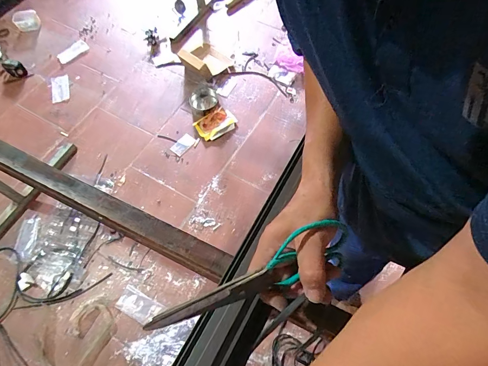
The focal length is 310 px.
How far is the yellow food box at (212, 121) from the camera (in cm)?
157.9
